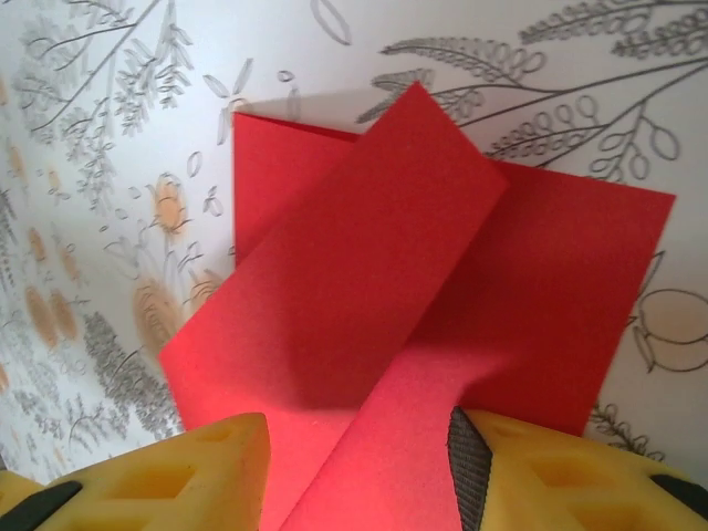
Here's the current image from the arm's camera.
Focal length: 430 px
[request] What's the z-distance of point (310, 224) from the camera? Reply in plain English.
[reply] That's 3.5 inches.
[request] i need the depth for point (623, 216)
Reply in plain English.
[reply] The camera is 2.6 inches from point (623, 216).
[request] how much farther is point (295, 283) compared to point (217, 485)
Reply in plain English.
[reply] Estimated 1.2 inches.
